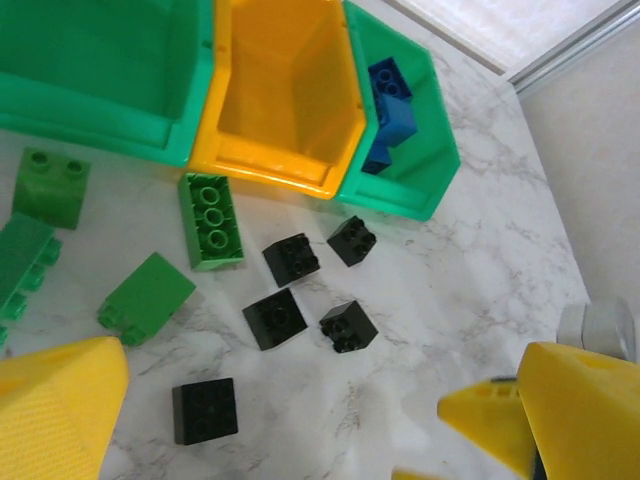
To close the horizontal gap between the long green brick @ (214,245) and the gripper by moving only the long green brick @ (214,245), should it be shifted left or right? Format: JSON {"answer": "right"}
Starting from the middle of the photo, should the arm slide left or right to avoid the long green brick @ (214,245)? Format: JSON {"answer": "right"}
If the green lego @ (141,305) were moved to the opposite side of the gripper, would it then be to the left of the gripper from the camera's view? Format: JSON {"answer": "no"}
